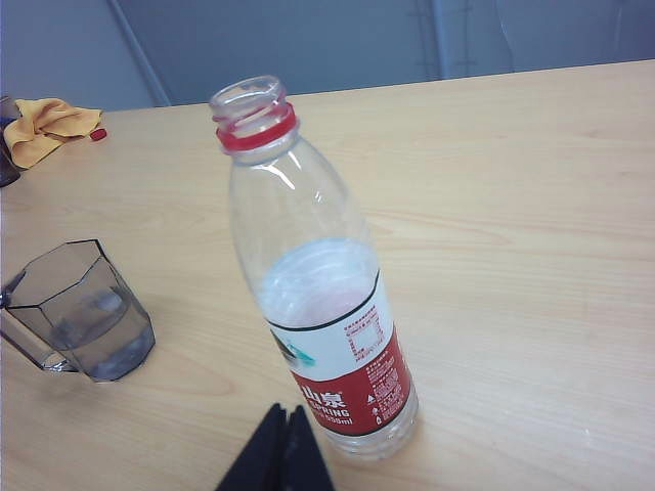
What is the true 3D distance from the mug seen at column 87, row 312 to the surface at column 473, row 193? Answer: Roughly 361 millimetres.
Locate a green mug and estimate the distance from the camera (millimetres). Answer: Not in this picture.
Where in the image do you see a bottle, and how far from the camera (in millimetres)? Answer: column 313, row 276, 199 millimetres
